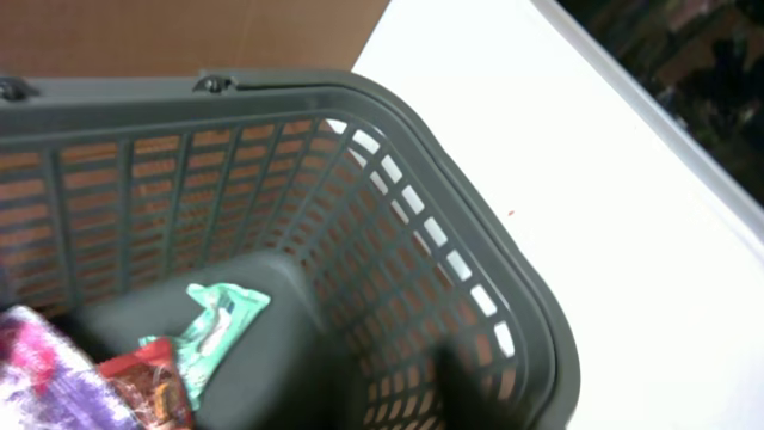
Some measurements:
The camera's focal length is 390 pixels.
Toward the teal packet located at (232, 303), the purple packet located at (56, 394) needs a camera-frame move of 67 mm right, 31 mm up and 140 mm forward.
The position of the teal packet located at (232, 303), relative to the snack packet located at (141, 374) in the camera's left/right, up/down and forward/back directions, is 36 mm right, 36 mm up and 96 mm forward.
